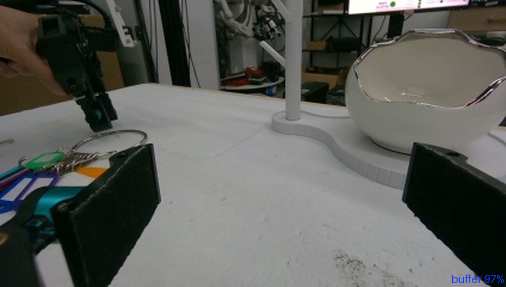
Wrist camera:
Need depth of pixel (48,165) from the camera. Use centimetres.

28.4

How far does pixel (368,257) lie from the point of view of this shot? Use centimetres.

15.7

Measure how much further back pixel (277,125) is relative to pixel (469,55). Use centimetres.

10.6

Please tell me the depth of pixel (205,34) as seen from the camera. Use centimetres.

259.9

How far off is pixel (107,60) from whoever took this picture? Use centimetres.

187.0

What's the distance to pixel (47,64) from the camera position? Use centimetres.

28.6

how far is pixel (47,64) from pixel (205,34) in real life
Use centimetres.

253.0

